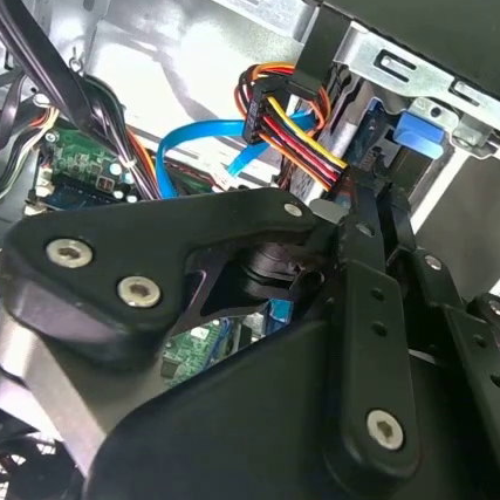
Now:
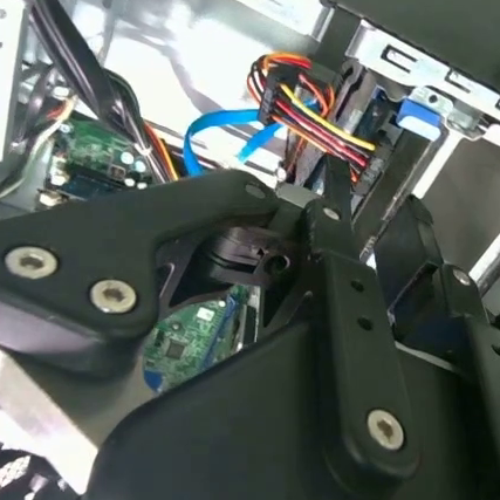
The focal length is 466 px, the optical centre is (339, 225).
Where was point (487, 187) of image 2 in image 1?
[498, 208]
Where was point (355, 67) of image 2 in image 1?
[353, 75]
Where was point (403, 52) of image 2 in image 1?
[400, 58]
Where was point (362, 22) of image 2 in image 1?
[352, 24]
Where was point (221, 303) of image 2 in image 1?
[216, 322]
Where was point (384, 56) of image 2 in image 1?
[378, 63]
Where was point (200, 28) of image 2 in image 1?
[194, 33]
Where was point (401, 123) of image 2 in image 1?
[398, 139]
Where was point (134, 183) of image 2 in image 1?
[122, 195]
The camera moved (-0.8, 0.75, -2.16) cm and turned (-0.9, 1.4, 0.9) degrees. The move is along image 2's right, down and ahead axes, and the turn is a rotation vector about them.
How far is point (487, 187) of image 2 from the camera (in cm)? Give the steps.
Same point in image 1: (498, 208)
Lens distortion: small
With the camera's turn undone = (498, 208) rotated by (0.9, -1.4, -0.9) degrees = (485, 198)
Parallax in y = 198 − 187 = 11 px
Pixels from centre = 198 − 225 = -27 px
Depth = (focal length × move down − pixels from centre × move ahead) / parallax = (466 × 0.75 − (-27) × (-2.16)) / 11 = (349.5 − 58.32) / 11 = 291.18 / 11 = 26.5 cm
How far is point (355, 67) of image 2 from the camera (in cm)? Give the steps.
Same point in image 1: (353, 75)
Lens distortion: small
With the camera's turn undone = (353, 75) rotated by (0.9, -1.4, -0.9) degrees = (339, 67)
Parallax in x = 339 − 355 = -16 px
Pixels from centre = 339 − 339 = 0 px
Depth = (focal length × move right − pixels from centre × move ahead) / parallax = (466 × (-0.8) − 0 × (-2.16)) / (-16) = (-372.8 − 0) / (-16) = -372.8 / (-16) = 23.3 cm
